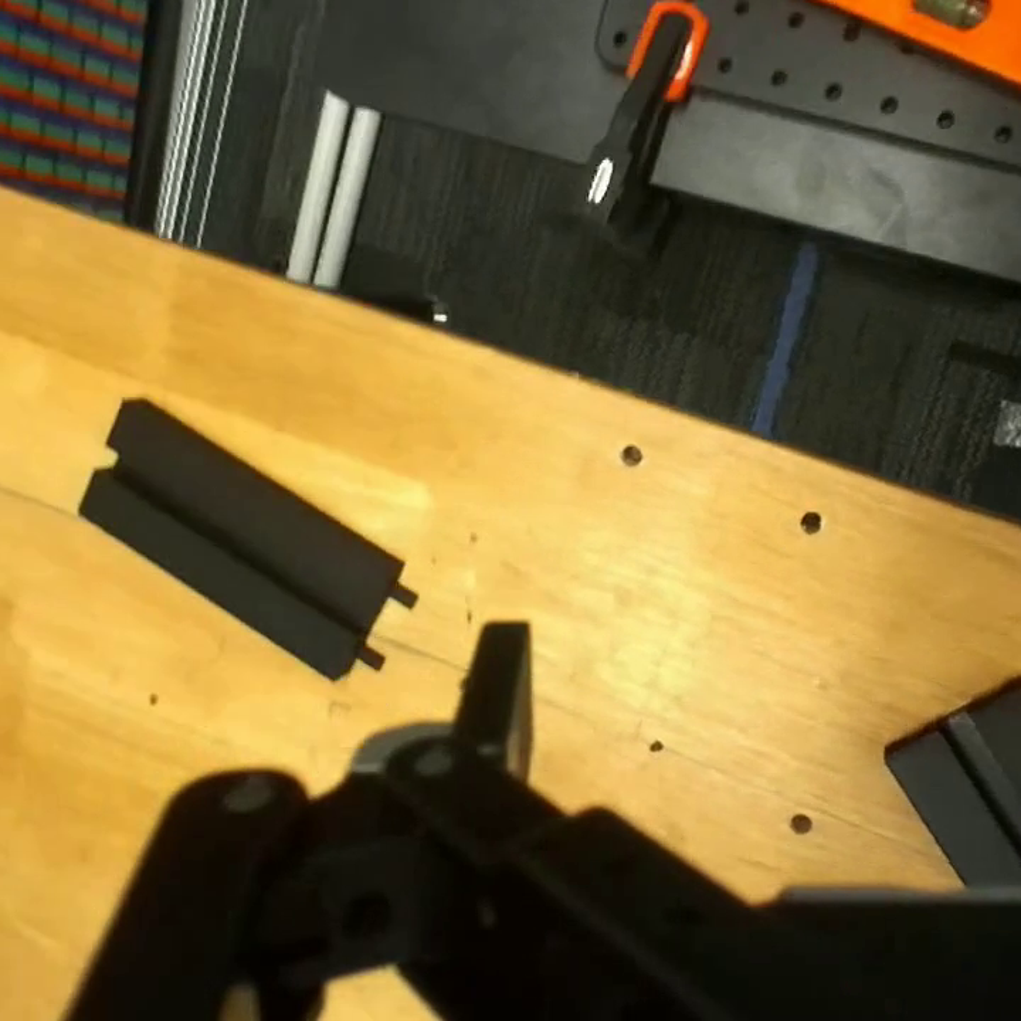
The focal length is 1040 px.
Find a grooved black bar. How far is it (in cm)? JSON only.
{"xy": [332, 569], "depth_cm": 47.7}
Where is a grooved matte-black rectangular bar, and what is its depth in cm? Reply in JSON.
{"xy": [987, 770], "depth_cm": 39.9}
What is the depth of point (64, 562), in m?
0.524
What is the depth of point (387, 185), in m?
1.364
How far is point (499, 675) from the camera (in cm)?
13.6
